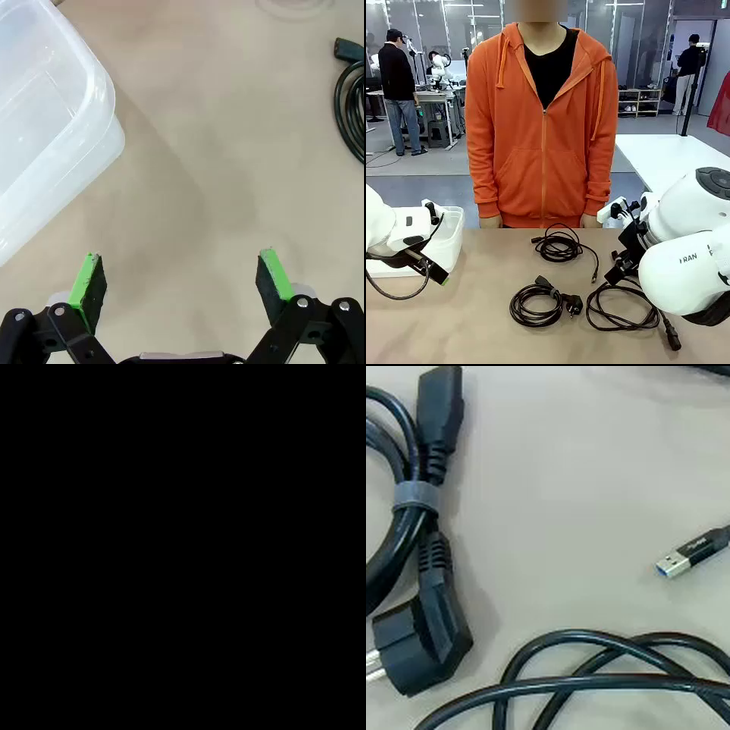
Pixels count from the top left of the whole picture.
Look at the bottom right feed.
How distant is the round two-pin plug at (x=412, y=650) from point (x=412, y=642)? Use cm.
0.3 centimeters
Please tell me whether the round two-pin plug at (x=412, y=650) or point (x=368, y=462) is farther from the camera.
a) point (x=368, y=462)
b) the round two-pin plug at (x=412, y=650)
a) point (x=368, y=462)
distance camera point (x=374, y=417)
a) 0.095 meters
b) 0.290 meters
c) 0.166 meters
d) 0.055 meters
b) 0.290 meters
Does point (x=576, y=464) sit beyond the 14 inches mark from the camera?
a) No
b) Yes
a) No
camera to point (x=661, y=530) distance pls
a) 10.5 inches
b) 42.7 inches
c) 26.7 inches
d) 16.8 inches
a) 10.5 inches
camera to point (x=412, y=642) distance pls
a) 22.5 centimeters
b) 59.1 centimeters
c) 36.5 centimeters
a) 22.5 centimeters
